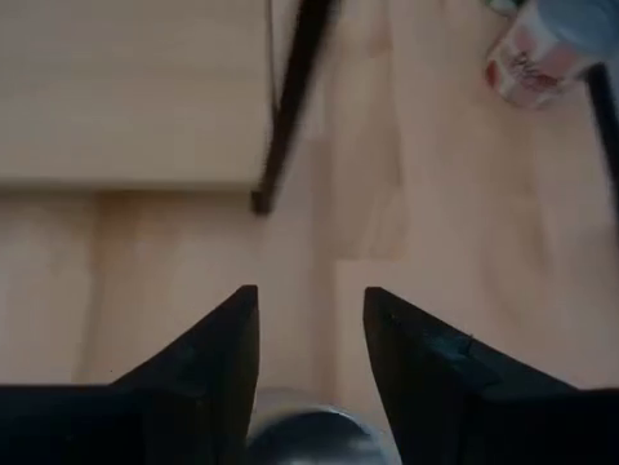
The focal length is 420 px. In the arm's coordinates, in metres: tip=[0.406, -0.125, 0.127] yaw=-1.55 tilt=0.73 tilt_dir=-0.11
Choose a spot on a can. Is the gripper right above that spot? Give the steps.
Can: pixel (565, 34)
Spot straight below the gripper: (273, 356)
Gap right in the image ~ 0.163 m
Gap up in the image ~ 0.174 m
Image right, in the arm's axes = (cos(yaw), sin(yaw)) = (cos(-1.55), sin(-1.55)) = (0.021, -1.000)
Image up, in the arm's axes = (-sin(yaw), cos(yaw)) = (1.000, 0.021)
Move = gap right * image right + gap up * image up = 0.163 * (0.021, -1.000) + 0.174 * (1.000, 0.021) = (0.177, -0.159) m
New position = tip + move = (0.406, -0.125) + (0.177, -0.159) = (0.583, -0.284) m
Length of the move = sqrt(0.177**2 + (-0.159)**2) = 0.238 m
Lined up (within 0.02 m)? 0.238 >= 0.02, so no
